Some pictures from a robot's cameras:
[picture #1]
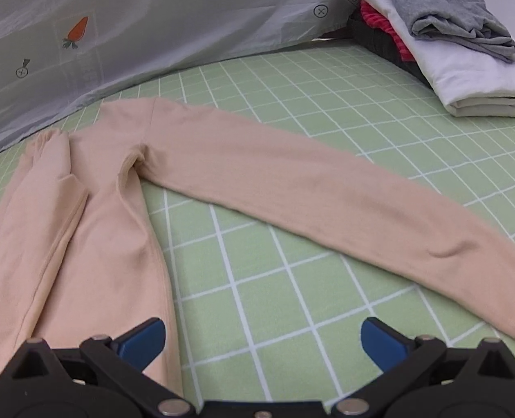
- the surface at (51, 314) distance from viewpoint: 0.194 m
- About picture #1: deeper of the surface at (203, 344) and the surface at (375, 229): the surface at (375, 229)
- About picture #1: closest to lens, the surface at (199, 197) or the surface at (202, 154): the surface at (199, 197)
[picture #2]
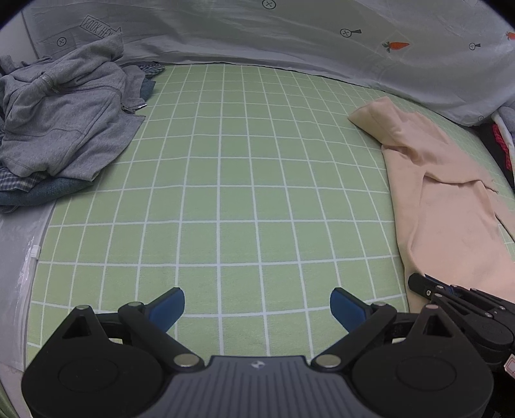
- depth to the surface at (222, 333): 0.193 m
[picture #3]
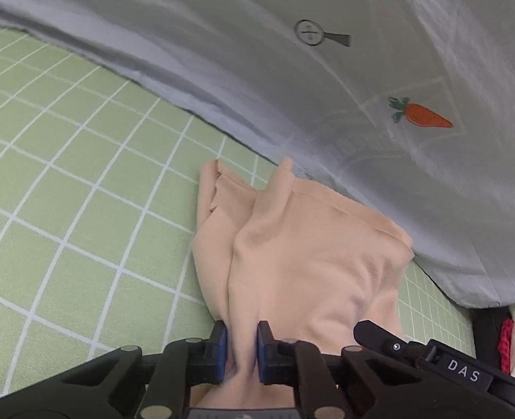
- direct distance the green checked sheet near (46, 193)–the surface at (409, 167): 0.366 m
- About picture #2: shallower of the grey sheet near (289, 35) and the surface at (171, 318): the surface at (171, 318)
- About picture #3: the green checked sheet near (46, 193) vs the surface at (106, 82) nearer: the green checked sheet near (46, 193)
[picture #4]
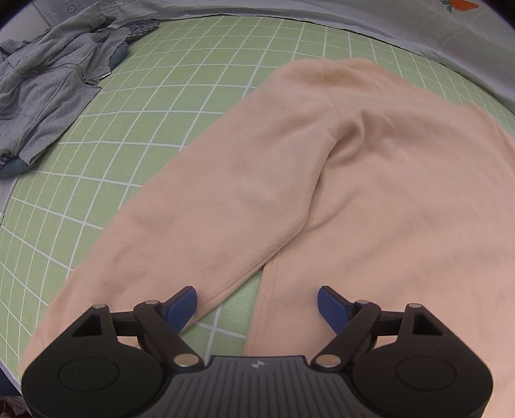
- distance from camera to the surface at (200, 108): 0.227 m
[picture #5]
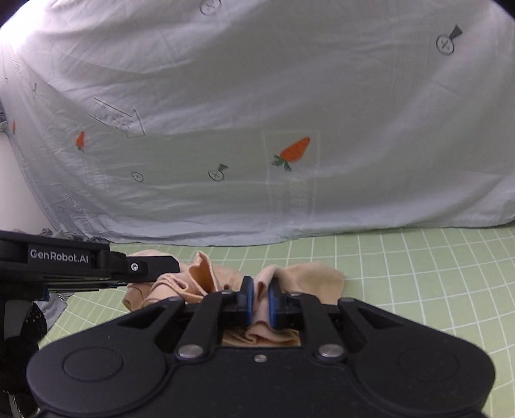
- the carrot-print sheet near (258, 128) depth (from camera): 0.318 m
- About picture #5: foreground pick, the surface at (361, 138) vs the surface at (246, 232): the surface at (361, 138)
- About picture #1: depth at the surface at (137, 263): 0.215 m
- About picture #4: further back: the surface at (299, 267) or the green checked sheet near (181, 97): the green checked sheet near (181, 97)
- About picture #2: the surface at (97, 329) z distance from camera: 0.068 m
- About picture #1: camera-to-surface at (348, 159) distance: 0.280 m
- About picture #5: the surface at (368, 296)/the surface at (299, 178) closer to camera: the surface at (368, 296)
